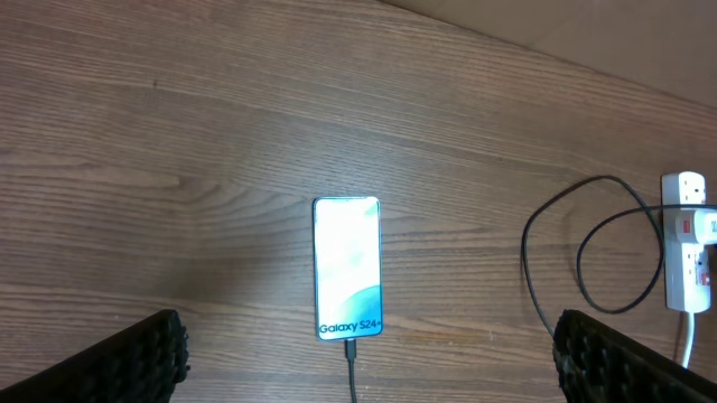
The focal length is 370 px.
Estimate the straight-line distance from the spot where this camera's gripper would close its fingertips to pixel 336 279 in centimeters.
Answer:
31.5

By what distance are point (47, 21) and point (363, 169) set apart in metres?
0.345

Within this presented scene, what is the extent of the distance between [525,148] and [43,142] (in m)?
0.548

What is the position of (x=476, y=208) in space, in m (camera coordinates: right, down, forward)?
(0.150, 0.008, 0.466)

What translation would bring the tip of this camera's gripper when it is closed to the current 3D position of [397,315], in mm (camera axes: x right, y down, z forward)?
(45, 99, 334)

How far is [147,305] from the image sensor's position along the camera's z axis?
14.13 inches

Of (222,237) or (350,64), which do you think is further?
(350,64)

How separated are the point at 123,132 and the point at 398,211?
303 millimetres

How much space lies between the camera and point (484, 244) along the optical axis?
0.467 m

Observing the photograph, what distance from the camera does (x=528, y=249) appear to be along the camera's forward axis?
1.590 ft

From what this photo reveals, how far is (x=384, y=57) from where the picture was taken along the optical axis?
0.443 metres

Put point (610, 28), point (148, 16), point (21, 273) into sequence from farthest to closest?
point (610, 28) > point (148, 16) > point (21, 273)

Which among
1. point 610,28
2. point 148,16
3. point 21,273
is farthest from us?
point 610,28

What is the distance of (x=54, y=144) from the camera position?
345 mm

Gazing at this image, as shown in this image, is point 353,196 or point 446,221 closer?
point 353,196

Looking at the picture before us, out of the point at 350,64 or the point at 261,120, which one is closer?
the point at 261,120

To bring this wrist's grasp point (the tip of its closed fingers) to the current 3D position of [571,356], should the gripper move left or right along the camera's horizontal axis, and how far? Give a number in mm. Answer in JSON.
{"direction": "right", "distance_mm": 52}

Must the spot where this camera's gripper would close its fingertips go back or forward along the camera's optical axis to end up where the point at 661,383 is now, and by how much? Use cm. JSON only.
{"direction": "back", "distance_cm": 3.2}

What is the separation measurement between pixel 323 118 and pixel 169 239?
0.208 meters

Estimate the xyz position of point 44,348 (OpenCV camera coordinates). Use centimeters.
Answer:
(-29.2, 13.6, 33.4)

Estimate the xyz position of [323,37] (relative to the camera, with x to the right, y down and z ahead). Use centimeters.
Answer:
(-4.2, -19.2, 42.4)

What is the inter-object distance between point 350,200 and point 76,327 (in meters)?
0.293

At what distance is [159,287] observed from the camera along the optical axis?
363 millimetres

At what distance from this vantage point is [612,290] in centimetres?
52.1

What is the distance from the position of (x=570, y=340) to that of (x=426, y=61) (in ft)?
1.406

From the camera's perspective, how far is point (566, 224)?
0.504m

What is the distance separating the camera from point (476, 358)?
0.455 metres
